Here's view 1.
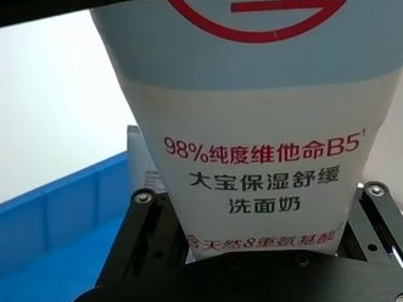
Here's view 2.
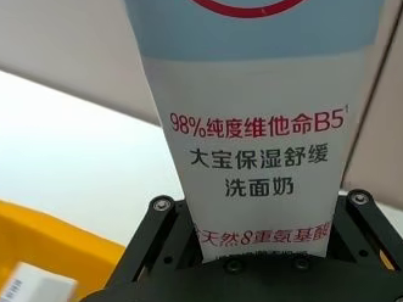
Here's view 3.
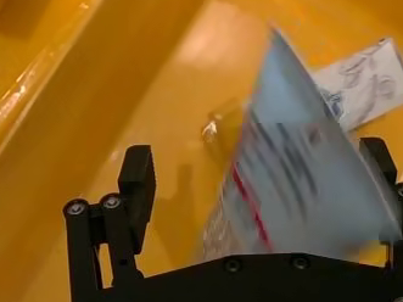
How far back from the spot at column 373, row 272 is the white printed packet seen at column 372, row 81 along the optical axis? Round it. 10cm.
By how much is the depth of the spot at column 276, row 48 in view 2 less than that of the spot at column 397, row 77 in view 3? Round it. 13cm.
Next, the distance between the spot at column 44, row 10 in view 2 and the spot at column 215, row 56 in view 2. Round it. 49cm.
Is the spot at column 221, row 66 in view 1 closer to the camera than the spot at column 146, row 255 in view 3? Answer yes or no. Yes.
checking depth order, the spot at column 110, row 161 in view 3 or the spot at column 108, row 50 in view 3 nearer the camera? The spot at column 108, row 50 in view 3.
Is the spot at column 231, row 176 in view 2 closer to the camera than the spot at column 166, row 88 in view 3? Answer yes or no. Yes.
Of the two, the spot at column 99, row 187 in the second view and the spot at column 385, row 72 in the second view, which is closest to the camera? The spot at column 385, row 72 in the second view.
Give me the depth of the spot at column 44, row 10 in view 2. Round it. 52cm.
